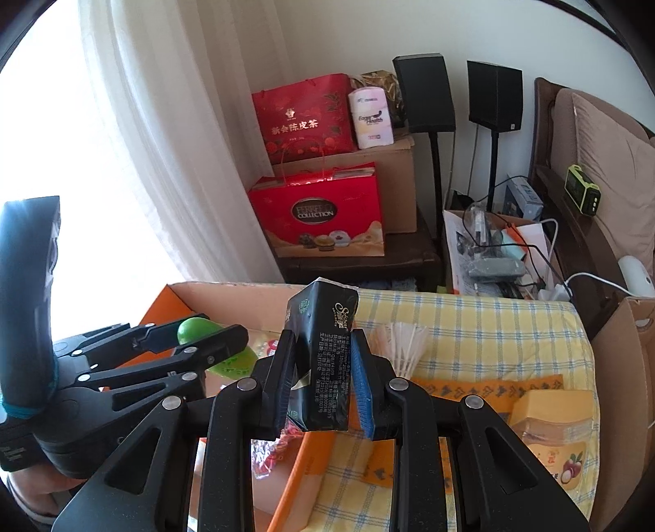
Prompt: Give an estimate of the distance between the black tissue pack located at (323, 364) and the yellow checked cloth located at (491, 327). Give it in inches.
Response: 10.7 inches

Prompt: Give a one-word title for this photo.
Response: Clutter

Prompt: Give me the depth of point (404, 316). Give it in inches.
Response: 12.3 inches

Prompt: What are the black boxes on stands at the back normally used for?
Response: They look like speakers, which are normally used for playing sound.

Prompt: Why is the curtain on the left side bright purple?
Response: The curtain on the left is actually white, not purple.

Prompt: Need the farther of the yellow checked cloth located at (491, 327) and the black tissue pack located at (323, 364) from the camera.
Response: the yellow checked cloth

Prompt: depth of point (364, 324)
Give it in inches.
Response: 12.7 inches

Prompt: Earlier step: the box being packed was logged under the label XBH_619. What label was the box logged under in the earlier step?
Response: The box was logged under the label XBH_619.

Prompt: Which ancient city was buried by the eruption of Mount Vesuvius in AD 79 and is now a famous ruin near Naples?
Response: The city was Pompeii.

